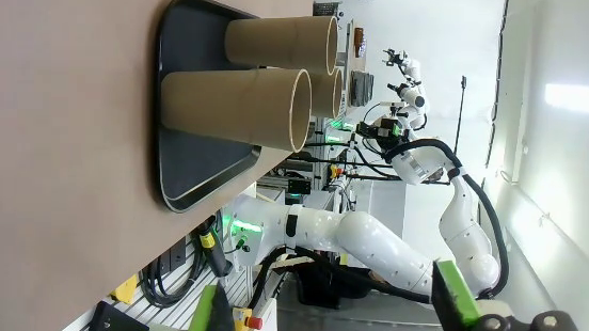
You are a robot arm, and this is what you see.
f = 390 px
> With the tray near (195, 163) as the goal, is the required motion of the cup to the left or to the right in the image?
Left.
> Is the gripped matte khaki-tan tapered tumbler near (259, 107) too wide relative to a 3.7 cm gripper opening? True or false?
True.
> In image coordinates, must the cup move up or down to reach the tray near (195, 163)?
Down.
> Tell me whether the tray near (195, 163) needs to go down or up in the image to reach the gripped matte khaki-tan tapered tumbler.
Up.
> The cup is staying where it is; to get the gripped matte khaki-tan tapered tumbler there, must it go farther from the camera or closer to it?
Farther.
